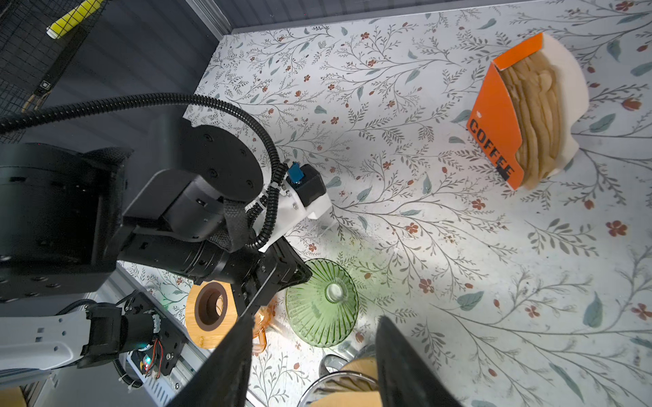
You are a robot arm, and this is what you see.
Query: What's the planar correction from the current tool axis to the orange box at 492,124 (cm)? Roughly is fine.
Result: 23 cm to the right and 4 cm up
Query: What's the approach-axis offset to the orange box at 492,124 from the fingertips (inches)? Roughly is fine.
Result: approximately 9 in
